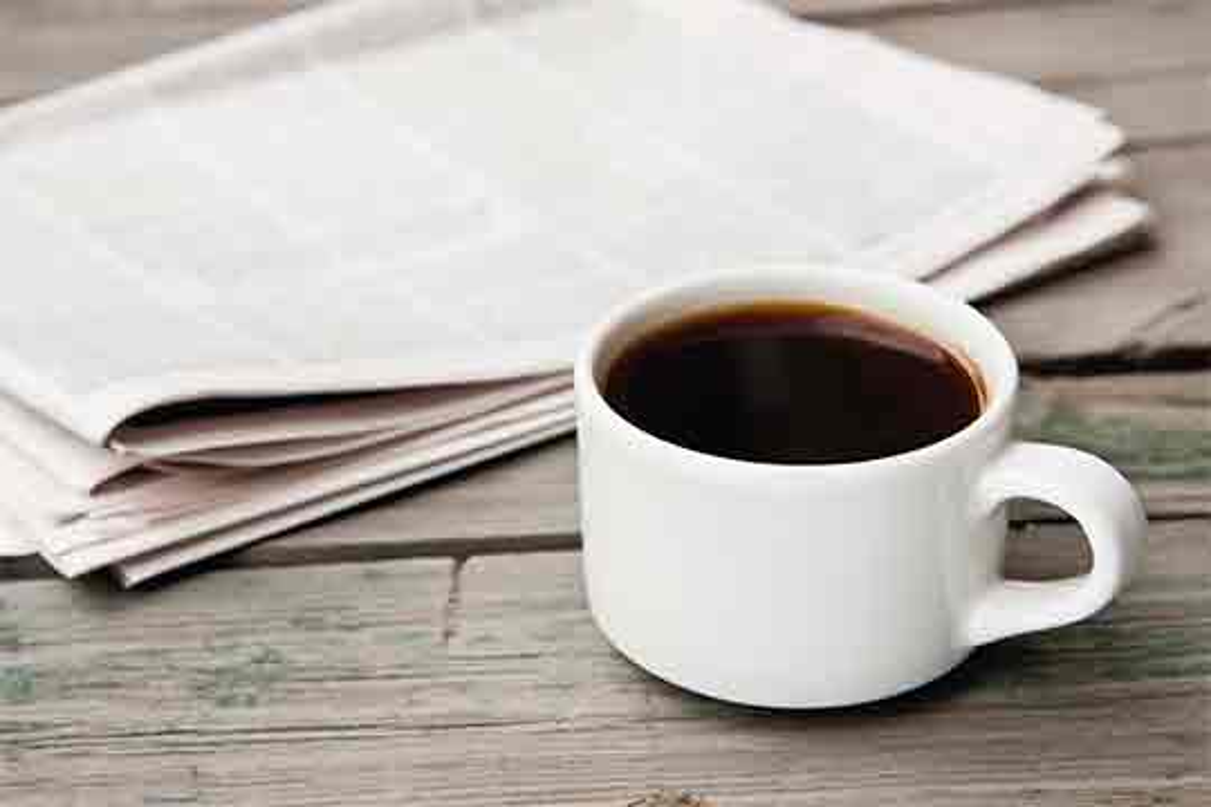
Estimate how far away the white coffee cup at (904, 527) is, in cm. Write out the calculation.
Opposite edges: (579, 513), (1145, 513)
True span ~ 10.2 cm
Span in pixels = 1145 - 579 = 566 px
Focal length ~ 3610 px
Distance = focal length * true span / span in pixels = 3610 * 10.2 / 566 = 65.1 cm
